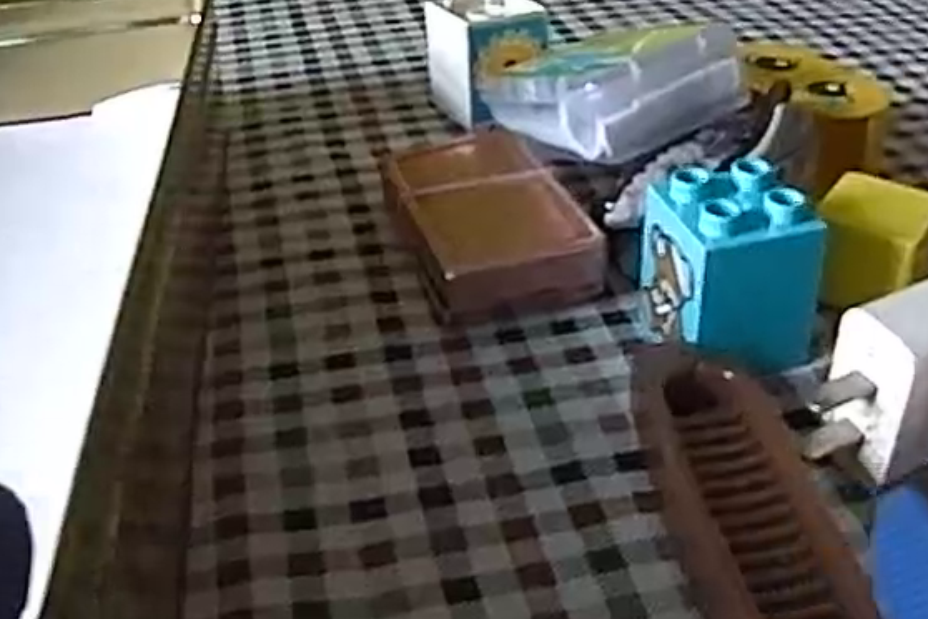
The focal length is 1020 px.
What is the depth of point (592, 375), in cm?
22.9
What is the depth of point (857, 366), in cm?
18.5
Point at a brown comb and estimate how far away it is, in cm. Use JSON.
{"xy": [777, 578], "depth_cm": 15.8}
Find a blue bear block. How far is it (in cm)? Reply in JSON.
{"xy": [730, 238], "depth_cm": 20.8}
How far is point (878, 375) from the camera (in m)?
0.18
